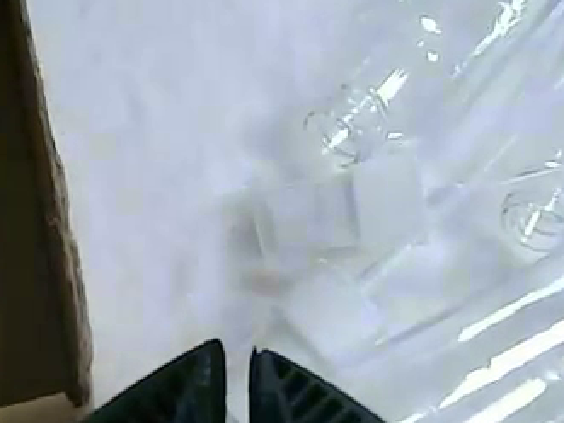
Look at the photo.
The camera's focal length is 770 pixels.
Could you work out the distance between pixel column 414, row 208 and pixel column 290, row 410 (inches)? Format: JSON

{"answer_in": 4.2}

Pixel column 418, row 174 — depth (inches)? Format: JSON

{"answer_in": 8.5}

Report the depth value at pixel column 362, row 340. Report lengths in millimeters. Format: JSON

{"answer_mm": 184}

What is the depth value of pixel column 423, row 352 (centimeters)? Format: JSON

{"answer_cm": 20.3}

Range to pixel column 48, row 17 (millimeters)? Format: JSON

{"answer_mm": 257}

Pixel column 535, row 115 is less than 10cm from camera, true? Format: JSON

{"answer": false}

